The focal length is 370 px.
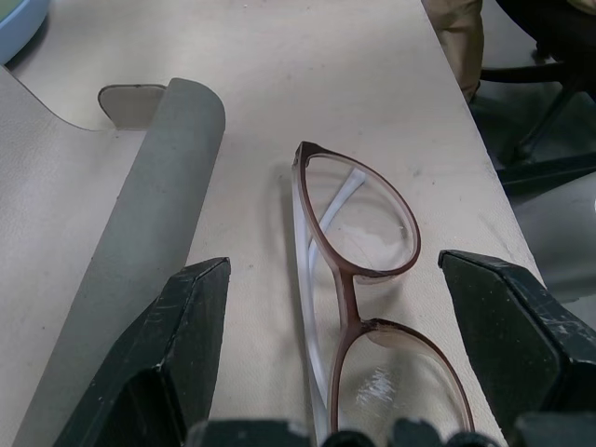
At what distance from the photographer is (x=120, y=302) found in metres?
0.10

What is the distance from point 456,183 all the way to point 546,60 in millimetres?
1147

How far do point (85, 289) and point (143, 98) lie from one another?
9.1 cm

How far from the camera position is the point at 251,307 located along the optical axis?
130 millimetres

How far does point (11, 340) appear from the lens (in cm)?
12.7

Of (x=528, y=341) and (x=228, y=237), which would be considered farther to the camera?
(x=228, y=237)

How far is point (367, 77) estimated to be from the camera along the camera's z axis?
0.18m

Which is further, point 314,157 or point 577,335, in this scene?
point 314,157

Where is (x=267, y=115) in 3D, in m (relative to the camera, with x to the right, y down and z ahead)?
(-0.015, -0.053, 0.175)

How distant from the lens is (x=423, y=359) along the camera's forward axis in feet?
0.37

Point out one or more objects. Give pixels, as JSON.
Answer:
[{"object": "glasses", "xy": [349, 270]}]

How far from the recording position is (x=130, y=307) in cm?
10.6

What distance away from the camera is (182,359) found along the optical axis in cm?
6.6

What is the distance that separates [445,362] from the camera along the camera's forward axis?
111mm

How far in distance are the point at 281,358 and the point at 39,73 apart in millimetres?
211

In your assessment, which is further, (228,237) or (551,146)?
(551,146)

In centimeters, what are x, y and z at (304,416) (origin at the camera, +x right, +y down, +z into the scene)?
(0.2, 5.8, 11.1)

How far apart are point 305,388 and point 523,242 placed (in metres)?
0.09
